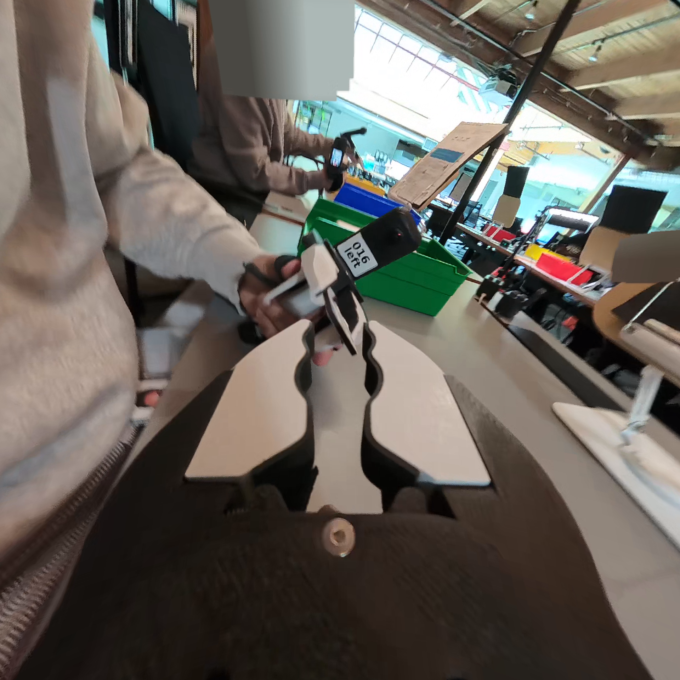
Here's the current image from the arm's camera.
[request] Range to the point at x=671, y=88? Reply in plain English.
[reply] The point at x=671, y=88 sits 182 inches from the camera.
[request] Give me the difference in range between the point at x=430, y=315 and the point at x=575, y=516, the first being farther. Reply in plain English.
[reply] The depth of the point at x=430, y=315 minus the depth of the point at x=575, y=516 comes out to 11 inches.
[request] Say the depth of the point at x=114, y=40. Reply in plain English.
[reply] The point at x=114, y=40 lies at roughly 21 inches from the camera.
[request] The point at x=670, y=484 — depth? Reply in plain English.
[reply] Looking through the camera, the point at x=670, y=484 is about 13 inches away.
[request] Is distance camera to the point at x=522, y=612 smaller than 0.8 inches? (Y/N)
[reply] N
